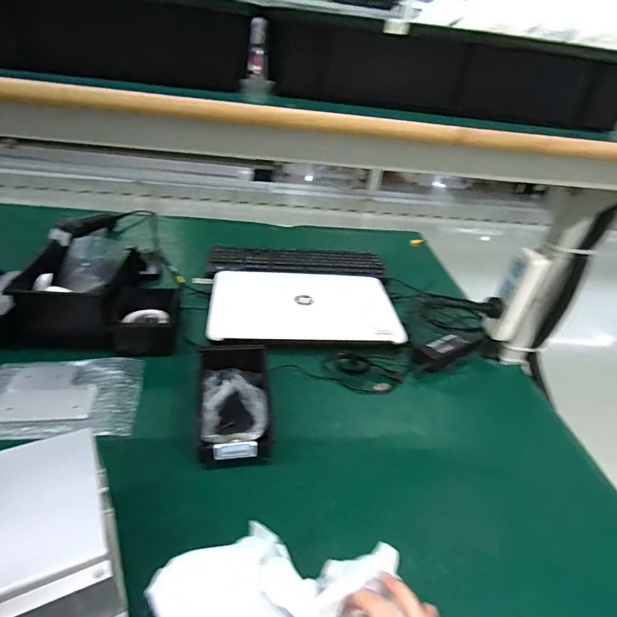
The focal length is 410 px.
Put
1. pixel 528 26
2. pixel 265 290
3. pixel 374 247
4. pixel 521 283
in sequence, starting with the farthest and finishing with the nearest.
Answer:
pixel 374 247, pixel 265 290, pixel 521 283, pixel 528 26

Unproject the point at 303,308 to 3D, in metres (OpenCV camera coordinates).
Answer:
(-0.010, -0.001, 0.865)

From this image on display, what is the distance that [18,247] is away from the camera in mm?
1027

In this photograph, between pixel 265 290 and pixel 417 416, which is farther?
pixel 265 290

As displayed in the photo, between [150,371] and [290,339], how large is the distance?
0.261 metres

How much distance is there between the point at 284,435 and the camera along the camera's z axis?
0.616 metres

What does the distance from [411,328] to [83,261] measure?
0.652 metres

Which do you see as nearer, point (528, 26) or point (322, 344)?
point (528, 26)

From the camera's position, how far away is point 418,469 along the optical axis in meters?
0.631

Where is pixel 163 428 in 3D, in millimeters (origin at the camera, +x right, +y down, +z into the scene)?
(-217, 180, 617)

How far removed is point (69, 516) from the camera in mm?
354

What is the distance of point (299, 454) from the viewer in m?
0.594

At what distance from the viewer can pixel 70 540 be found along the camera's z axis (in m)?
0.343

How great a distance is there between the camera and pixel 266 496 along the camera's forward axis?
537 millimetres

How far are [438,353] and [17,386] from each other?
701 millimetres

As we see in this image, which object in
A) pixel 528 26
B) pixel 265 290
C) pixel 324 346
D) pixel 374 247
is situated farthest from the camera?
pixel 374 247

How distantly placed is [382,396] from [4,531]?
53.8 centimetres

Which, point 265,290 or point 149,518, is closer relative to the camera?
point 149,518

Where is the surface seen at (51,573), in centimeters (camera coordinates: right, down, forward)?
(-20.6, 21.2, 32.8)

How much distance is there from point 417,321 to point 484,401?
0.212 m

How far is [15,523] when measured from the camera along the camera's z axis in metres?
0.346

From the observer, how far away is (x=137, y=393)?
2.141 feet

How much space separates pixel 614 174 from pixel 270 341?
1.899 feet
